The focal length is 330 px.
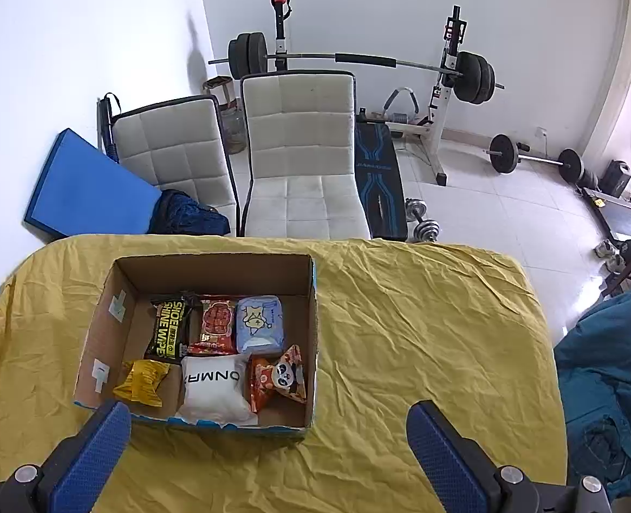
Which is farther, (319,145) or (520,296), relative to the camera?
(319,145)

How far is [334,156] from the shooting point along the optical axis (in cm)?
123.2

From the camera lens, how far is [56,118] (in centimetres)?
66.3

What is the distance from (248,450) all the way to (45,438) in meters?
0.365

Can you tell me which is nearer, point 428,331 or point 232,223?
point 428,331

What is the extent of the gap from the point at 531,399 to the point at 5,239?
1.140 m

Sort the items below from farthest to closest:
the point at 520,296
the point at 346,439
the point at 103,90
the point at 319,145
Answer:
the point at 319,145, the point at 103,90, the point at 520,296, the point at 346,439

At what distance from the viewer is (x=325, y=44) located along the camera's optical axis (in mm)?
1774

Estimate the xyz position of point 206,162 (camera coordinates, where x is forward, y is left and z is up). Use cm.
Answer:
(105.1, 35.3, 32.6)

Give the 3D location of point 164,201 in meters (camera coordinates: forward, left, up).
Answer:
(1.035, 0.497, 0.197)

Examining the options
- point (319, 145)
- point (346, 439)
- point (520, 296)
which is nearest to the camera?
point (346, 439)

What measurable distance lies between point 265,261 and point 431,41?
6.630 ft

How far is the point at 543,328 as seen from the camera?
0.546 meters

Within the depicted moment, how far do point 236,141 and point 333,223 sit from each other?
1325 millimetres

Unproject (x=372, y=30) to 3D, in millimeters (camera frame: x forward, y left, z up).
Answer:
(1691, -401, 1395)

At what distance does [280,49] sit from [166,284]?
1661 millimetres

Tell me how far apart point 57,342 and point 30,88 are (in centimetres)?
66.5

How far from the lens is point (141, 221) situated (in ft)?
3.130

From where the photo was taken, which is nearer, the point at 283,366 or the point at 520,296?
the point at 283,366

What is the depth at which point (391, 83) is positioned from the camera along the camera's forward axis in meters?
1.973

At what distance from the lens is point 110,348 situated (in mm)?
451

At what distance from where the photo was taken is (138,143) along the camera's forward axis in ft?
3.139

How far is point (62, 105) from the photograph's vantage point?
679 mm
